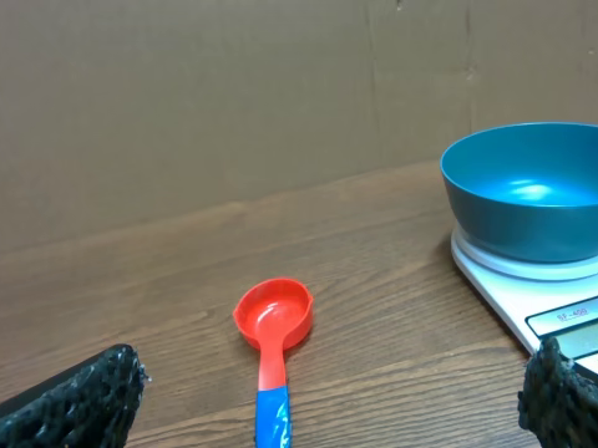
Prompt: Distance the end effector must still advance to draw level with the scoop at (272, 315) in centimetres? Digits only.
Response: 20.7

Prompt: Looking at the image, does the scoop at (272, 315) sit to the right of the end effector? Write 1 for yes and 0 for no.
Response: 0

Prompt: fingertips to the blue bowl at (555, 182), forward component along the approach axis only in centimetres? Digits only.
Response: 30.6

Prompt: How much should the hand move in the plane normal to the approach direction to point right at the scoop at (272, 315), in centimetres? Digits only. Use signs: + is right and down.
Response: (-5.7, 15.0)

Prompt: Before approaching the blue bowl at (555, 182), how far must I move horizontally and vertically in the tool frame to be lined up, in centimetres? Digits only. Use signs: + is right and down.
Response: (21.3, 6.5)

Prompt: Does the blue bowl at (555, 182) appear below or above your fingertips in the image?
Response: above

